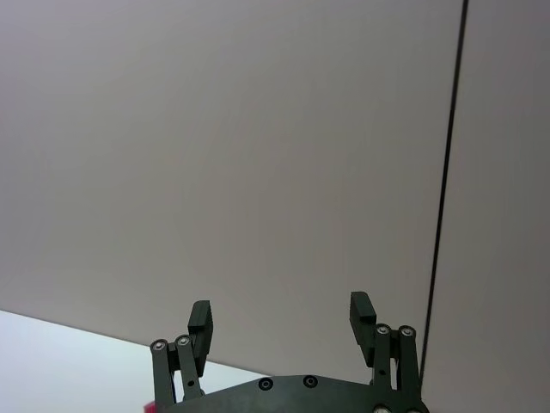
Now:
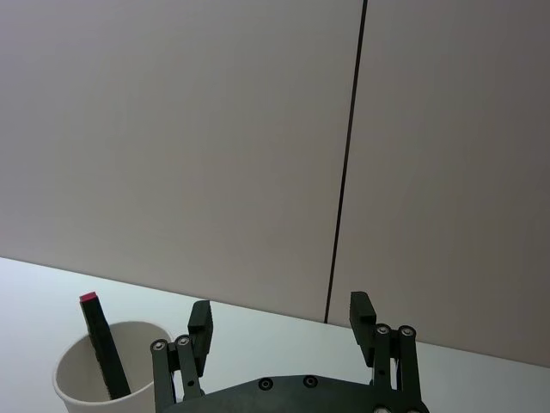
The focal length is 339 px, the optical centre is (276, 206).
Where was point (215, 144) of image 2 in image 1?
[293, 212]
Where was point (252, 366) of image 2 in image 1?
out of view
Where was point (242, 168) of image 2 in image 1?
[325, 239]
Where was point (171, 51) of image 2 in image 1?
[246, 115]
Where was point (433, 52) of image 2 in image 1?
out of view
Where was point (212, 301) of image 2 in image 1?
hidden
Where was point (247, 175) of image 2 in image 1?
[331, 247]
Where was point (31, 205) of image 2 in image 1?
[94, 276]
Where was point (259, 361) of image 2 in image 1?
out of view
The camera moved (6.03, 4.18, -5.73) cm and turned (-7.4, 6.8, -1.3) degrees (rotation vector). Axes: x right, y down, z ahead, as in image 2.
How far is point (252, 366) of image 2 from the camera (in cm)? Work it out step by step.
In image 1: out of view, so can't triangulate
Depth by eye ≈ 47.0 cm
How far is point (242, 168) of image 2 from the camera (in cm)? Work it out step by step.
In image 1: (325, 239)
Lens distortion: small
Without the rotation = (325, 239) rotated by (7.4, -6.8, 1.3) degrees = (284, 196)
Parallax in x = 284 − 242 = 42 px
Pixels from centre = 284 − 276 = 8 px
Depth = (focal length × move right − pixels from centre × move ahead) ÷ parallax = (339 × 6.03 − 8 × (-5.73)) ÷ 42 = (2044.17 − (-45.84)) ÷ 42 = 2090.01 ÷ 42 = 49.8 cm
